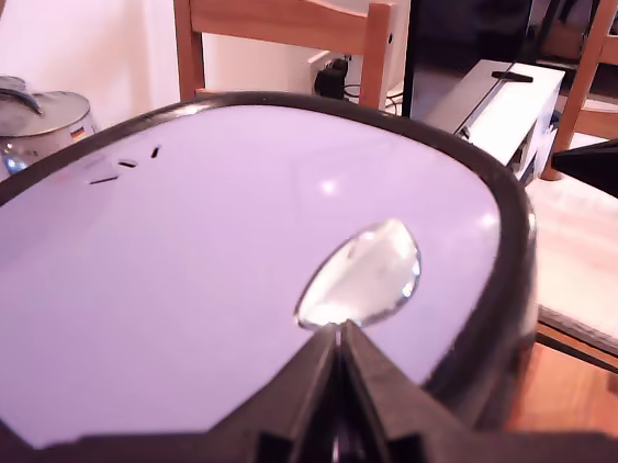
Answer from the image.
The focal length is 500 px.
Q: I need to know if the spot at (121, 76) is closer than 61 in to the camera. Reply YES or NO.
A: YES
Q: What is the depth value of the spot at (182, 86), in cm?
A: 77.6
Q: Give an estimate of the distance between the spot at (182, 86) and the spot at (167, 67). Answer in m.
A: 0.074
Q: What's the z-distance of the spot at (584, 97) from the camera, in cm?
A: 97.2
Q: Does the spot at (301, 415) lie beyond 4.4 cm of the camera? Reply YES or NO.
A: YES
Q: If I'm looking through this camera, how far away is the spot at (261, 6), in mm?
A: 665
